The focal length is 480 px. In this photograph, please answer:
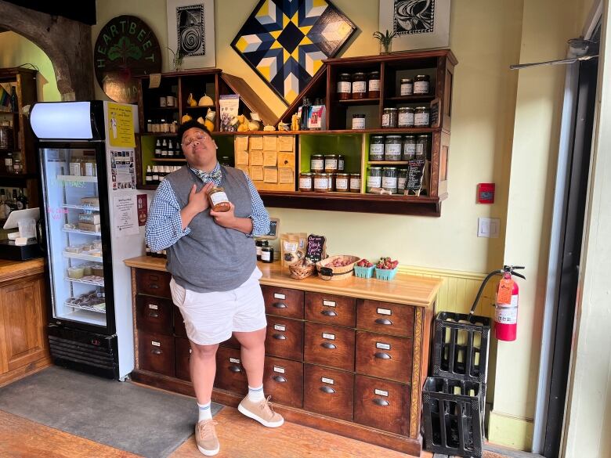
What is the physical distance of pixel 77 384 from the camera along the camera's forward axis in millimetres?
3410

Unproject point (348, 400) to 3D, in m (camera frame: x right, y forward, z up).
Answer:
(0.25, 2.81, -1.01)

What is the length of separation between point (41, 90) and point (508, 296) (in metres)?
4.30

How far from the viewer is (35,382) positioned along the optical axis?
3.42 m

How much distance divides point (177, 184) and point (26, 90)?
2775 millimetres

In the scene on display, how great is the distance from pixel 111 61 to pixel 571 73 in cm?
335

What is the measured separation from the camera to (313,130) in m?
2.92

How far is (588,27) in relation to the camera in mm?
2057

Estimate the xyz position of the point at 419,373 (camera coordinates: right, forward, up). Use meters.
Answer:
(0.63, 2.62, -0.79)

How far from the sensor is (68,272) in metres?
3.72

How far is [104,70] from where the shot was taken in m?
3.95

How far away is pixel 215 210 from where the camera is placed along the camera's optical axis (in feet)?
8.00

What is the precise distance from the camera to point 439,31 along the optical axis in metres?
2.83

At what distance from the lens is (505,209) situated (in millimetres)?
2818

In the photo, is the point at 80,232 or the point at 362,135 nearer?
the point at 362,135

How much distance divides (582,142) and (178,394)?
2.89 metres

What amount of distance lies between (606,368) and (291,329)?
6.32ft

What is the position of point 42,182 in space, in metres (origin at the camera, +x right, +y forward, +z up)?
(-1.91, 3.47, 0.34)

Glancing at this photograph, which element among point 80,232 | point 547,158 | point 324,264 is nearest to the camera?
point 547,158

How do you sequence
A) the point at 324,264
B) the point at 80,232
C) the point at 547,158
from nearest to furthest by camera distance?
the point at 547,158
the point at 324,264
the point at 80,232

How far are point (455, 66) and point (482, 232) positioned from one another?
100 centimetres

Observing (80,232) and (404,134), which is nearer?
(404,134)

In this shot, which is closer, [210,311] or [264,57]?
[210,311]
